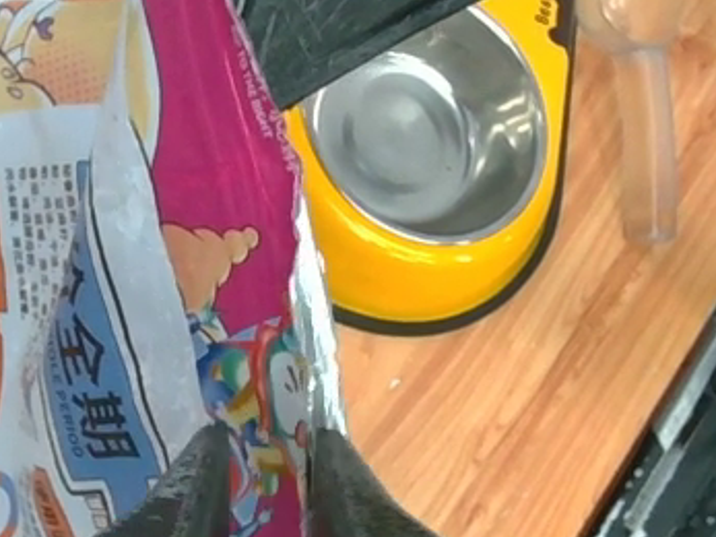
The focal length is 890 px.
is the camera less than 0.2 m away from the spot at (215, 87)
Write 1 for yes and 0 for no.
1
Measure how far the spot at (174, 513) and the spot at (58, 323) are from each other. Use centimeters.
About 10.3 cm apart.
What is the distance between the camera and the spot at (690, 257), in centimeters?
It's 57.9 cm away.
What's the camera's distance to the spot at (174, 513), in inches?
It's 3.9 in away.
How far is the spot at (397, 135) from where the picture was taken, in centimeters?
Approximately 49.8 cm.
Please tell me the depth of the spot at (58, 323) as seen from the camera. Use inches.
7.5 in from the camera.
